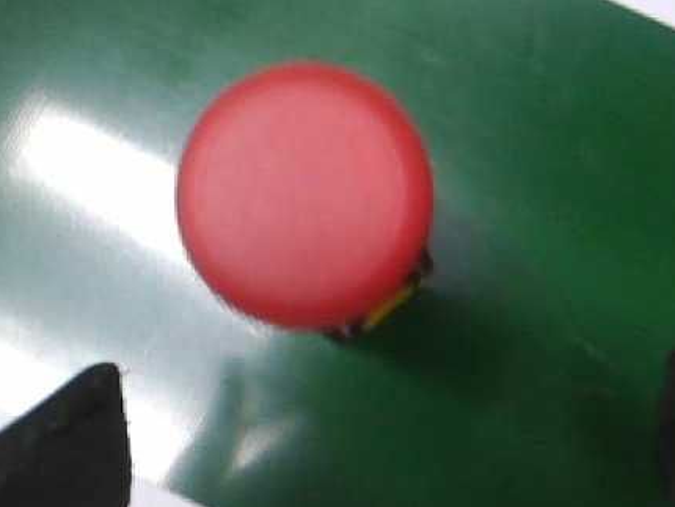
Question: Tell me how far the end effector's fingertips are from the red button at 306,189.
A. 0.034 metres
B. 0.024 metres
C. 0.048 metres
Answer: C.

